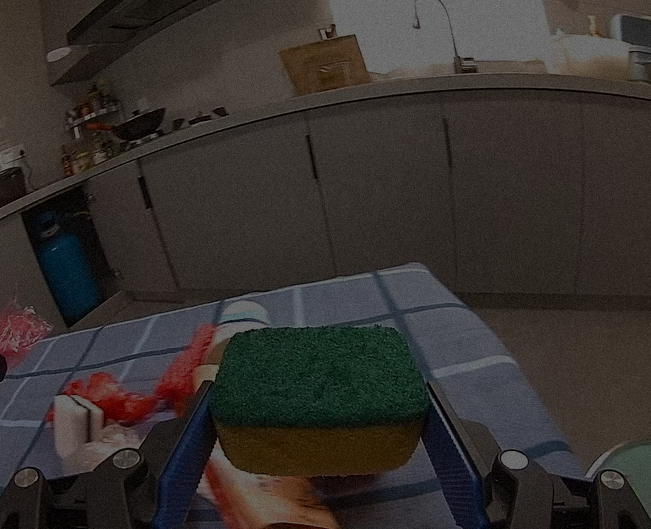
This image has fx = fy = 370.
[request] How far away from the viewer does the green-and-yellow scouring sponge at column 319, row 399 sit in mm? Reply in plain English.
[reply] Close to 99 mm.
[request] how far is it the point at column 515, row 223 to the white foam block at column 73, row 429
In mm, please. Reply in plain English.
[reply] Straight line: 1146 mm.
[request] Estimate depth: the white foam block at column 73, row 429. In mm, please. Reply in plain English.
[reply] Depth: 220 mm.
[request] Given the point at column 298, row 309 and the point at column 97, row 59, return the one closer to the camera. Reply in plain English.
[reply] The point at column 298, row 309 is closer.
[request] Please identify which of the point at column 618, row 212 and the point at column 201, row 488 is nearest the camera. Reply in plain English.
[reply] The point at column 201, row 488 sits closer.
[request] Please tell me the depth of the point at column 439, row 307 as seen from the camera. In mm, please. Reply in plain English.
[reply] 385 mm from the camera.
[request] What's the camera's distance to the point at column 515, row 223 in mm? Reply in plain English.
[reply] It's 1016 mm away.
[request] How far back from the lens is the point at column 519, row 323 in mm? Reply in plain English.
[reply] About 1074 mm from the camera.
